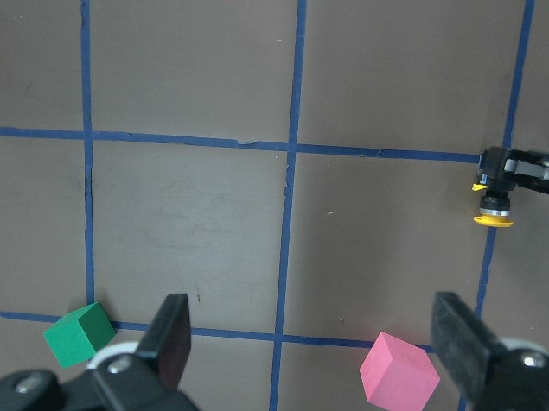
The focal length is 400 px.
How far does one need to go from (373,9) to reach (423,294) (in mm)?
330

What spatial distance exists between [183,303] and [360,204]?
1.169ft

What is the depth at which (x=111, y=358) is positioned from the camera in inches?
3.96

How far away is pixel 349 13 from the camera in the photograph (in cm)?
43.0

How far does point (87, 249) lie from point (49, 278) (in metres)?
0.065

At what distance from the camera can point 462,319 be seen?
12.0cm

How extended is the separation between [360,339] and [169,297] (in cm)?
40.8

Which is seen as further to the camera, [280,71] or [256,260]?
[256,260]

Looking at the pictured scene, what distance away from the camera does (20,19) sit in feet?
1.480

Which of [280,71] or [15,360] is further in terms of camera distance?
[15,360]

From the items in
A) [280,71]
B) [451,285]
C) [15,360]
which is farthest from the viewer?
[15,360]

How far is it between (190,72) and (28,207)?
0.844ft

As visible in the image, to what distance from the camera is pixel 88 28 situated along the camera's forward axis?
44.9cm

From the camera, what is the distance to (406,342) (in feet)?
1.619

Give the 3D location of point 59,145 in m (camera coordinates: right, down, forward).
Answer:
(-0.251, -0.070, 0.476)

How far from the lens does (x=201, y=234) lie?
0.486 meters

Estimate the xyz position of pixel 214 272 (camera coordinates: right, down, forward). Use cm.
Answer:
(-7.3, 8.2, 49.4)

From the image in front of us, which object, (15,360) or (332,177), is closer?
(332,177)

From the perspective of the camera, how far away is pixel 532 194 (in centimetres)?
45.4

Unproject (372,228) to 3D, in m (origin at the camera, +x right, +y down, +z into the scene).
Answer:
(0.114, 0.027, 0.472)

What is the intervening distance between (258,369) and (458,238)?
0.961ft

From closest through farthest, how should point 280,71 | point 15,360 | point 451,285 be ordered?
point 280,71 → point 451,285 → point 15,360

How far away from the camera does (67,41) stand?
0.453 meters
